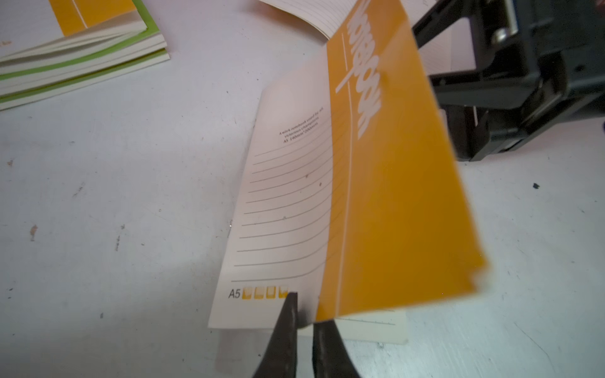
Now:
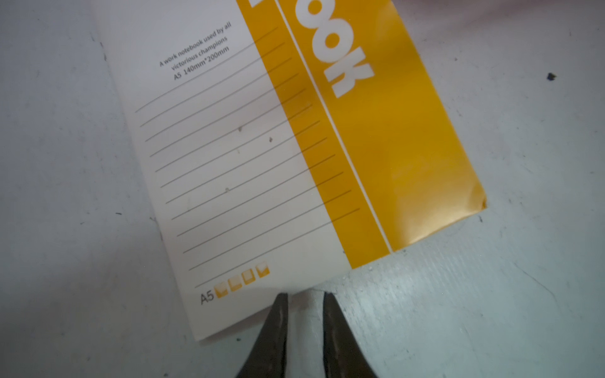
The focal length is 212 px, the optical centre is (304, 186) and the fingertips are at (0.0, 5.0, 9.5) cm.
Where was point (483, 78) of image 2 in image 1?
[485, 179]
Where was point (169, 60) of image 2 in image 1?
[284, 132]
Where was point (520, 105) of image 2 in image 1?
[513, 203]
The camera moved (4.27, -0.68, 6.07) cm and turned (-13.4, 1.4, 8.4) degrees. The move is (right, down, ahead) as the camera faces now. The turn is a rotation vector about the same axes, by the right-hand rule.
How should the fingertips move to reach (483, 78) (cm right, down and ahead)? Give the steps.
In image 1: (485, 179)
Lens distortion: small, but non-square pixels can throw off triangulation
Depth by eye ≈ 15.0 cm
Right of the camera ≈ 12.7 cm
Down from the camera ≈ -7.2 cm
From the fingertips = (right, down, depth) - fingertips = (12.7, -7.2, 15.0) - (0.0, 5.0, 9.5) = (12.7, -12.2, 5.5) cm
Between the fingers? no
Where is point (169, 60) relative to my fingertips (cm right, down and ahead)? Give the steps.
In image 1: (284, 132)
Lens distortion: small
Corrected for the turn = (284, 132) rotated by (13.4, -1.4, -8.4) degrees = (264, 79)
Parallax in x = 264 - 169 = 95 px
Pixels from centre = 264 - 304 = -40 px
Depth = (focal length × move right - pixels from centre × move ahead) / parallax = (212 × 4.27 - (-40) × 6.07) / 95 = (905.24 - (-242.8)) / 95 = 1148.04 / 95 = 12.1 cm
Right of the camera ≈ -7.7 cm
Down from the camera ≈ -6.7 cm
From the fingertips = (right, down, depth) - fingertips = (-7.7, -6.7, 12.1) - (0.0, 5.0, 9.5) = (-7.7, -11.7, 2.6) cm
Between the fingers? no
